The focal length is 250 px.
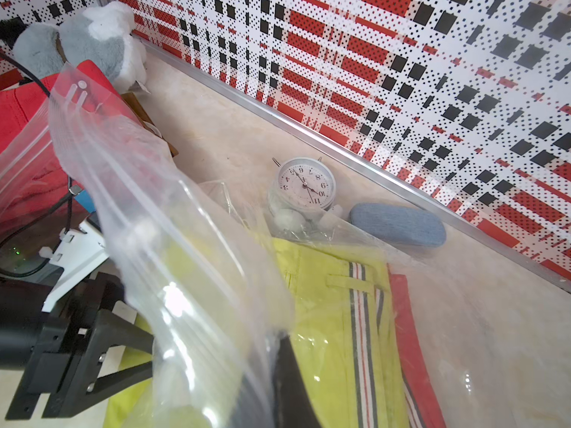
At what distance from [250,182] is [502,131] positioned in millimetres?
409

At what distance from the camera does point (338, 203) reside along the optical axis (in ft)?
1.610

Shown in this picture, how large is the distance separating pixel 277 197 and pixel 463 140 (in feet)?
1.074

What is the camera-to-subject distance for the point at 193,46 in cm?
58.1

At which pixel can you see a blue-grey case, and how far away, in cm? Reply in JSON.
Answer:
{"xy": [398, 223], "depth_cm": 47.6}

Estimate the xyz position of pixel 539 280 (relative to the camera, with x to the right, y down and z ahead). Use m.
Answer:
(0.452, 0.111, 0.496)

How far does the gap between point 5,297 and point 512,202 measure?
68.2 centimetres

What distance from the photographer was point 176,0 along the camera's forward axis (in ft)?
1.693

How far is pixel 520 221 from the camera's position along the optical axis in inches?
19.31

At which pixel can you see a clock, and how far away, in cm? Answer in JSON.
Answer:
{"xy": [306, 186], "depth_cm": 43.3}

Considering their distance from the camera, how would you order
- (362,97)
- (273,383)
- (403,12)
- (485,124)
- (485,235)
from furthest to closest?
(485,235), (362,97), (485,124), (403,12), (273,383)

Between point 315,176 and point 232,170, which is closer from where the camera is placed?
point 315,176

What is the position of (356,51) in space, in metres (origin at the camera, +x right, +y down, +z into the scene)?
(0.117, -0.255, 0.431)

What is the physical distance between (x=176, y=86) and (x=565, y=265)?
85.0 cm

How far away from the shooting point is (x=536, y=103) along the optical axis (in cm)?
37.1

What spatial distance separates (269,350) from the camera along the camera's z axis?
84 mm

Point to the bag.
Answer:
[155,220]

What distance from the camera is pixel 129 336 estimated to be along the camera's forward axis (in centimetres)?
20.2

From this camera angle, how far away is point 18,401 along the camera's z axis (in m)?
0.156
